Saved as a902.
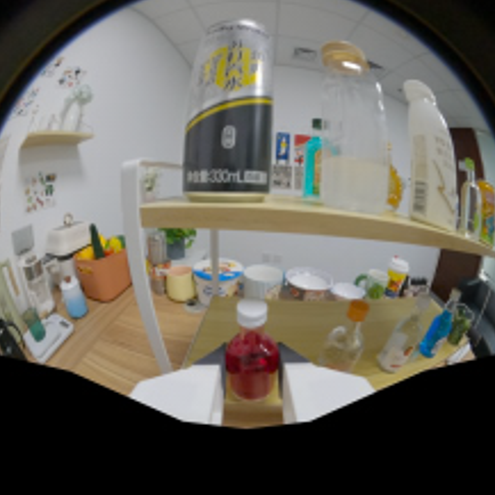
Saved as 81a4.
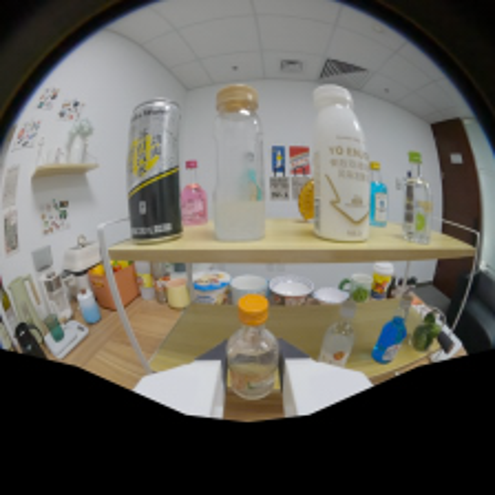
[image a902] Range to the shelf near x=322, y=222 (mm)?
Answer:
88 mm
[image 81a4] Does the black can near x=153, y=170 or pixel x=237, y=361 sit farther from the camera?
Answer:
the black can near x=153, y=170
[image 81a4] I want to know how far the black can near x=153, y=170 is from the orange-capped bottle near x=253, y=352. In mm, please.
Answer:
159 mm
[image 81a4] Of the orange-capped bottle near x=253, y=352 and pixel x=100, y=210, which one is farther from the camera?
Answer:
pixel x=100, y=210
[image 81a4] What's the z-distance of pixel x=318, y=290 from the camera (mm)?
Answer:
646 mm
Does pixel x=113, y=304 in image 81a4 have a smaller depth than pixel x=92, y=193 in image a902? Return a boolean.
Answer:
true
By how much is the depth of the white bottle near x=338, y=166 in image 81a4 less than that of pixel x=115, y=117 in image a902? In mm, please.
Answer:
620 mm
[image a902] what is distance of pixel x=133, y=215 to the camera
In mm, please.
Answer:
89 mm
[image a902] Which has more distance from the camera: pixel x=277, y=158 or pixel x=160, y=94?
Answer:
pixel x=277, y=158
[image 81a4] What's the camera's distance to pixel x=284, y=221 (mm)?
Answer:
277 mm
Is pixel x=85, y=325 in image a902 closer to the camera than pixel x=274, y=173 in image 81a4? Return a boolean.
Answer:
true
